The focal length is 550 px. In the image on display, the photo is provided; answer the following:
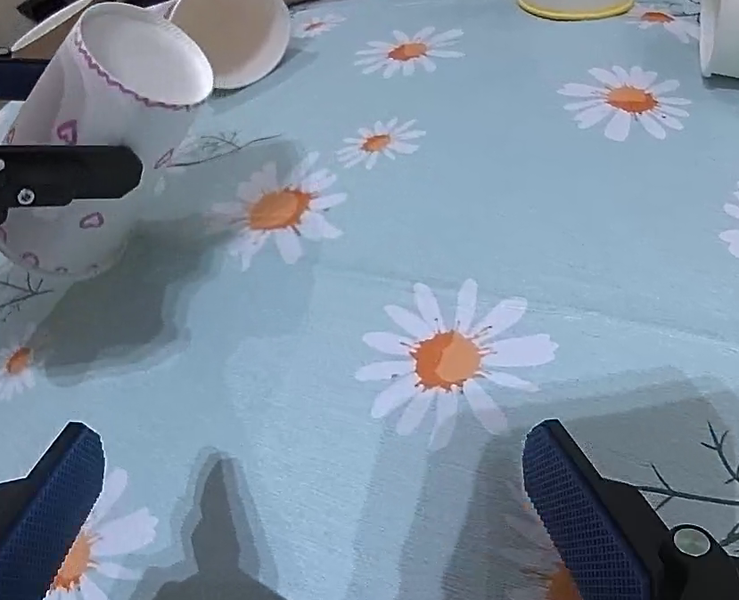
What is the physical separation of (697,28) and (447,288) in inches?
8.90

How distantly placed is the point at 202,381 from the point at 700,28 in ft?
0.999

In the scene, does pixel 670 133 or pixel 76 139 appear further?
pixel 670 133

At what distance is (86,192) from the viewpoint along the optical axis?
148 millimetres

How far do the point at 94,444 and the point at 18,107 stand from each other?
0.551m

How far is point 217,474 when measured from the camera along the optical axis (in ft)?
0.489

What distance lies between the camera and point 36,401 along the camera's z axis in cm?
18.6

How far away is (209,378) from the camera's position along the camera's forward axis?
17.3 cm

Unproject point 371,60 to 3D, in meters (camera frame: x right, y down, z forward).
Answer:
(0.003, -0.137, 0.293)

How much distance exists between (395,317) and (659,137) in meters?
0.131

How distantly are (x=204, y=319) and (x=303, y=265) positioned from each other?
0.134 ft

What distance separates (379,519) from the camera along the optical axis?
130 mm

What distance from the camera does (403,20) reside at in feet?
1.051

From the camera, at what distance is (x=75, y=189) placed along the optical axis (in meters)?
0.144

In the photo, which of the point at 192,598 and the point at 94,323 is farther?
the point at 94,323

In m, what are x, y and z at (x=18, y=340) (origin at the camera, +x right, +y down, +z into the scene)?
(-0.160, 0.020, 0.215)

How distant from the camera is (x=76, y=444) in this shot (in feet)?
0.315

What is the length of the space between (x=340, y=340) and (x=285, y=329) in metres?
0.020

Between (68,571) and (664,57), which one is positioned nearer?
(68,571)

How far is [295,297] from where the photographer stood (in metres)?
0.187

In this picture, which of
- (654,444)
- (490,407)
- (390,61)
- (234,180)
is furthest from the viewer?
(390,61)

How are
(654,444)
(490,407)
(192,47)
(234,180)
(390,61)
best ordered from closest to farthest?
(654,444)
(490,407)
(192,47)
(234,180)
(390,61)

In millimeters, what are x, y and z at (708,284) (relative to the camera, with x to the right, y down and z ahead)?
(105, -4, 146)
